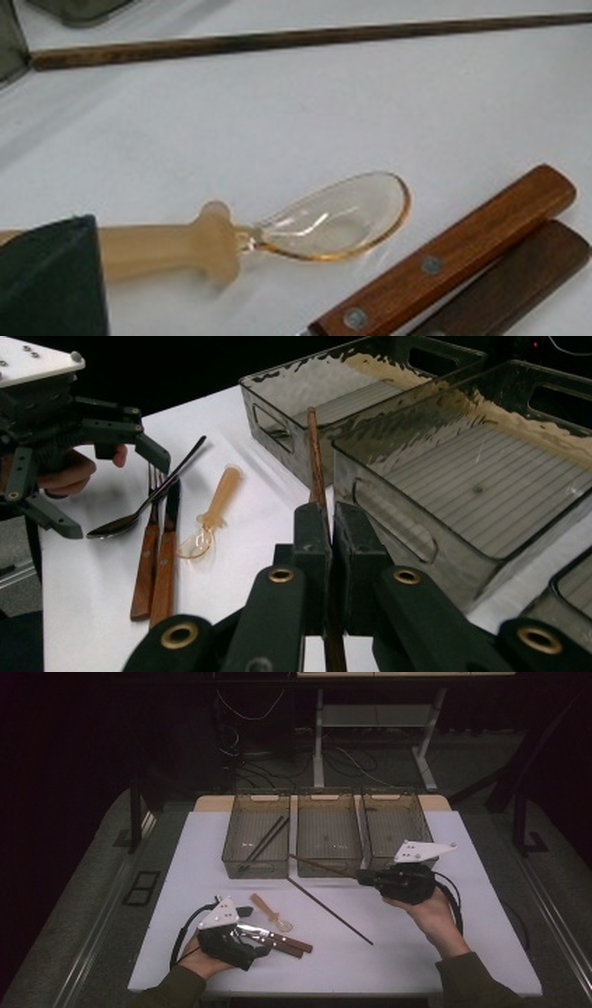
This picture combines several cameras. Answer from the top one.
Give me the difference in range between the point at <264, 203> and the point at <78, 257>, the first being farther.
10.2 centimeters.
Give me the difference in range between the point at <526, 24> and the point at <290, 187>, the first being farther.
7.8 centimeters.
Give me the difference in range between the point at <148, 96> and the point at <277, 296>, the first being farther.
5.5 centimeters.
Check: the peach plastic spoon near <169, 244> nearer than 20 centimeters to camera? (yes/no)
Yes.
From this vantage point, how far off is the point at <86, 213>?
17.1 centimeters.
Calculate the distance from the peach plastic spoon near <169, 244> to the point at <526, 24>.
20.0 centimeters.
